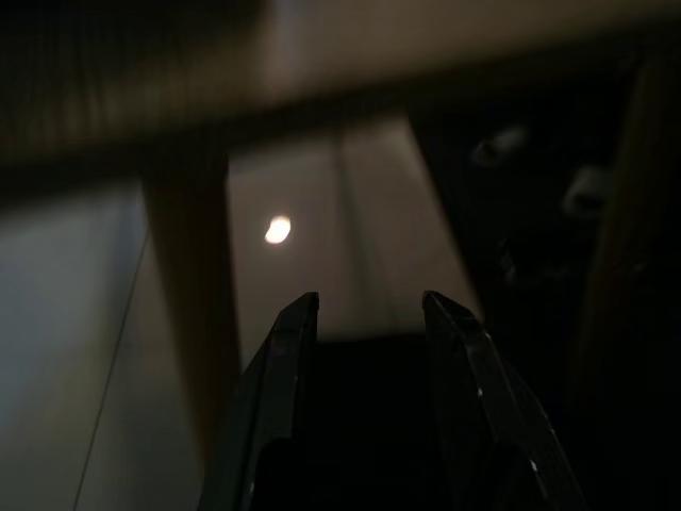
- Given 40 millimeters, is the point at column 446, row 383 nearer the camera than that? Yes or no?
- no
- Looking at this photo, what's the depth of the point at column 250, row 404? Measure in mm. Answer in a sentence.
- Seen from the camera, the point at column 250, row 404 lies at a depth of 73 millimeters.
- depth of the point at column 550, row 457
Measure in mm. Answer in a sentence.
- The point at column 550, row 457 sits 64 millimeters from the camera.
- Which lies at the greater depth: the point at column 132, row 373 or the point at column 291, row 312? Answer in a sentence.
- Looking at the point at column 132, row 373 and the point at column 291, row 312, the one further back is the point at column 132, row 373.
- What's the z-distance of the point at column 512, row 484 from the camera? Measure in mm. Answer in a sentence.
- The camera is separated from the point at column 512, row 484 by 70 millimeters.
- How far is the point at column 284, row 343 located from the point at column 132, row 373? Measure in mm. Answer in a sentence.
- The straight-line distance between the point at column 284, row 343 and the point at column 132, row 373 is 816 millimeters.
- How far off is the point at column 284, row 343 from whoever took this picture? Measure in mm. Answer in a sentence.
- Relative to the camera, the point at column 284, row 343 sits at a depth of 83 millimeters.
